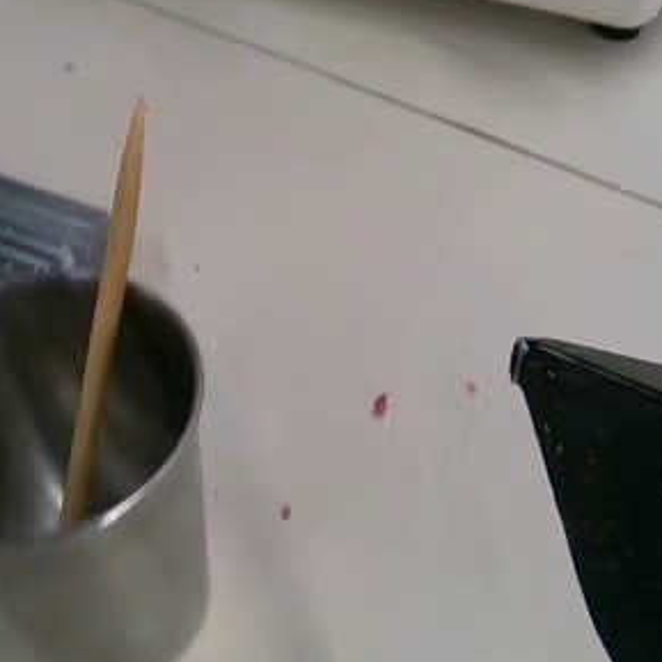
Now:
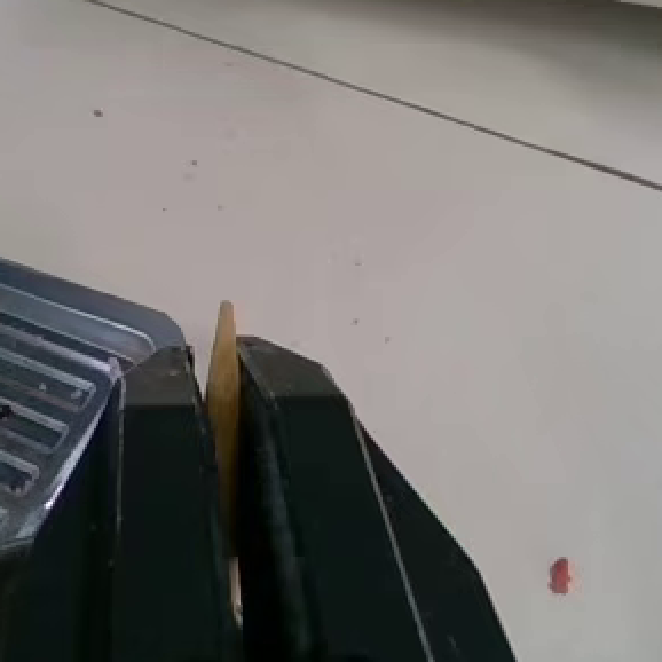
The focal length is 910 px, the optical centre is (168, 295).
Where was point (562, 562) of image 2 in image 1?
[383, 396]
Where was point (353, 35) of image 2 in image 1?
[287, 17]
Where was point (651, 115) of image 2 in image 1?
[510, 91]
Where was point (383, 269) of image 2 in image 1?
[284, 194]
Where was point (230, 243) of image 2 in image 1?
[167, 171]
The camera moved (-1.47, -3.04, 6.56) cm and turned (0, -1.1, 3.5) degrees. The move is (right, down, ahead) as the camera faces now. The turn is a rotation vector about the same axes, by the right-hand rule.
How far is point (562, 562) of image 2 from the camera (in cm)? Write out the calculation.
Same point in image 1: (383, 396)
Lens distortion: small
Without the rotation = (383, 396) rotated by (0, 1.1, -3.5) degrees = (407, 383)
Parallax in y = 383 - 562 = -179 px
Pixels from centre = 383 - 295 = 88 px
Depth = (focal length * move down - pixels from centre * move ahead) / parallax = (910 * (-3.04) - 88 * 6.56) / (-179) = (-2766.4 - 577.28) / (-179) = -3343.68 / (-179) = 18.7 cm
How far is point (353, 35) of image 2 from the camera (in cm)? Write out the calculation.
Same point in image 1: (287, 17)
Lens distortion: small
Without the rotation = (287, 17) rotated by (0, 1.1, -3.5) degrees = (288, 9)
Parallax in x = 288 - 353 = -65 px
Pixels from centre = 288 - 168 = 120 px
Depth = (focal length * move right - pixels from centre * move ahead) / parallax = (910 * (-1.47) - 120 * 6.56) / (-65) = (-1337.7 - 787.2) / (-65) = -2124.9 / (-65) = 32.7 cm
